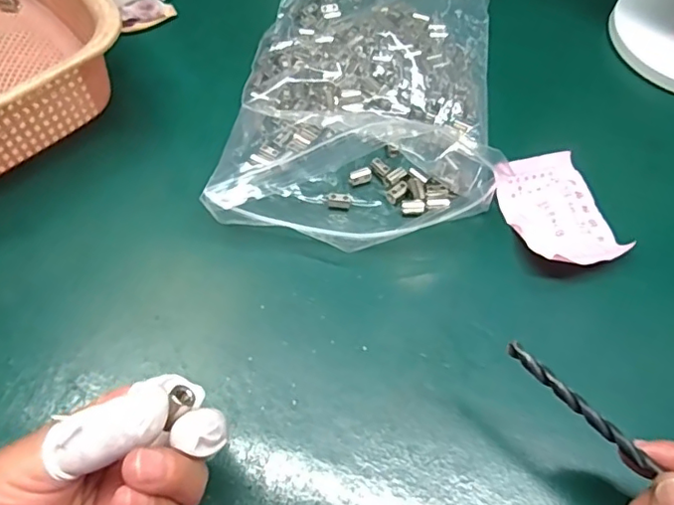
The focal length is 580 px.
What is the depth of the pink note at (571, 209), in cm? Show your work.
Opposite edges: (519, 159), (594, 264)
Real size ≈ 8.4 cm
Apparent size = sqrt((594 - 519)^2 + (264 - 159)^2) = 129 px
Depth = focal length * real size / apparent size = 580 * 8.4 / 129 = 37.8 cm
